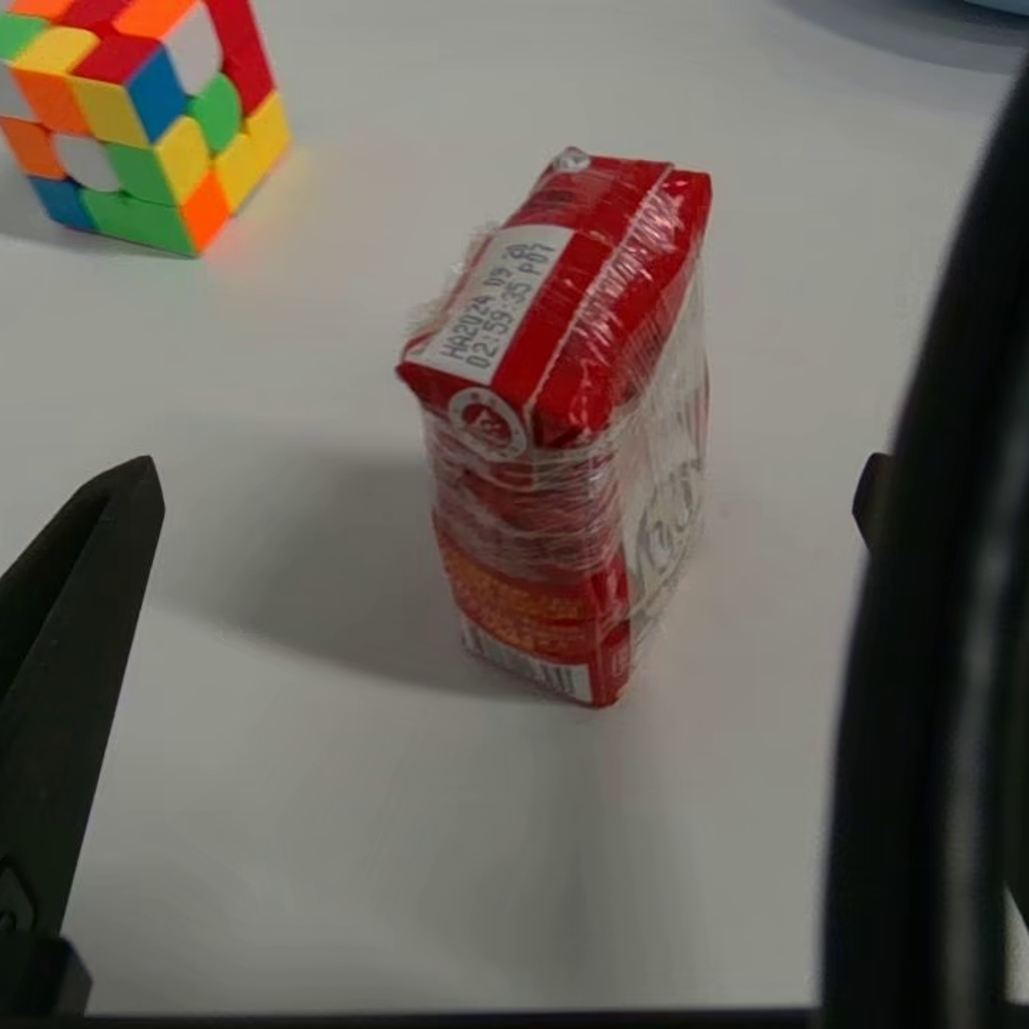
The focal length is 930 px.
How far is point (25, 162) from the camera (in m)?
0.263
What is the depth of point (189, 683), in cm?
19.5
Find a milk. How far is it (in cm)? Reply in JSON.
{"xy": [573, 435], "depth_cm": 11.5}
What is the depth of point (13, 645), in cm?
8.9
